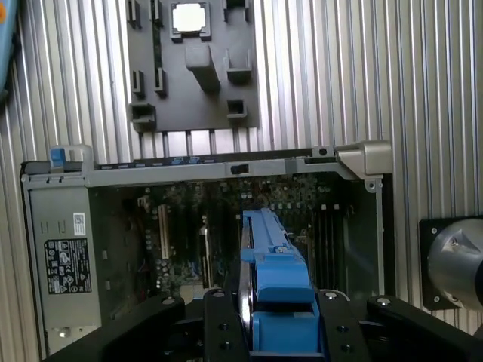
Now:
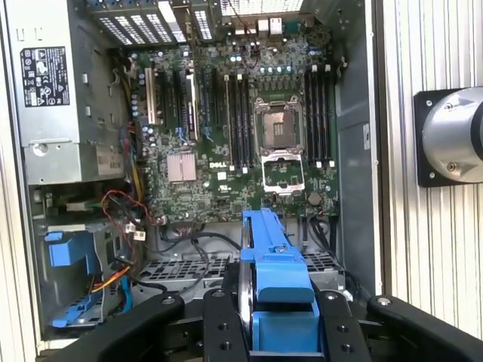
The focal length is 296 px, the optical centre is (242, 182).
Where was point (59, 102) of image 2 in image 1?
[81, 290]
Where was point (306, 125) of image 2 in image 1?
[314, 256]
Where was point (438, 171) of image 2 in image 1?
[442, 296]
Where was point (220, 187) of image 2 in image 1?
hidden
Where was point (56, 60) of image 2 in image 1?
[78, 251]
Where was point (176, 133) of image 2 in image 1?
[189, 266]
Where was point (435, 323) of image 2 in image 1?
on the gripper
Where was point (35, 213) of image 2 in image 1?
out of view
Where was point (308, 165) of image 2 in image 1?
hidden
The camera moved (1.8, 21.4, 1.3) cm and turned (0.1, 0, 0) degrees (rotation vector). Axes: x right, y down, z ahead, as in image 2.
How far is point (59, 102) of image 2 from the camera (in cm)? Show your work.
In image 1: (81, 290)
Lens distortion: small
Corrected for the turn = (81, 290) rotated by (-0.1, 0, 0) degrees = (81, 291)
Shift in y = 291 - 102 = 189 px
Pixels from centre = 291 - 182 = 109 px
Depth = (focal length × move down - pixels from centre × move ahead) / shift = (296 × 21.4 - 109 × 1.3) / 189 = (6334.4 - 141.7) / 189 = 6192.7 / 189 = 32.8 cm
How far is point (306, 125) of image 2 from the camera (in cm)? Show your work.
In image 1: (314, 256)
Lens distortion: small
Corrected for the turn = (314, 256) rotated by (-0.1, 0, 0) degrees = (314, 257)
Shift in y = 257 - 125 = 132 px
Pixels from centre = 257 - 182 = 75 px
Depth = (focal length × move down - pixels from centre × move ahead) / shift = (296 × 21.4 - 75 × 1.3) / 132 = (6334.4 - 97.5) / 132 = 6236.9 / 132 = 47.2 cm
